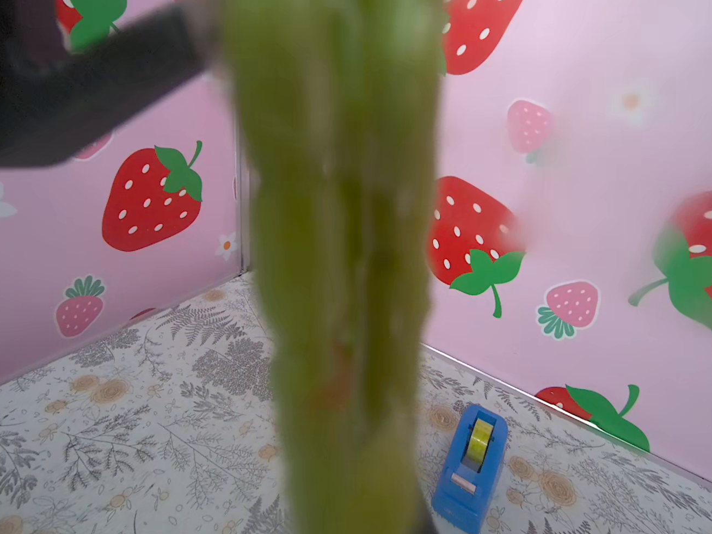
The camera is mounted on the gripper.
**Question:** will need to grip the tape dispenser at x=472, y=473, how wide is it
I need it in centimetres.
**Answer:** Maybe 5.7 centimetres.

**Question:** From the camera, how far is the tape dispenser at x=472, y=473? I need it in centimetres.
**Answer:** Its depth is about 39.4 centimetres.

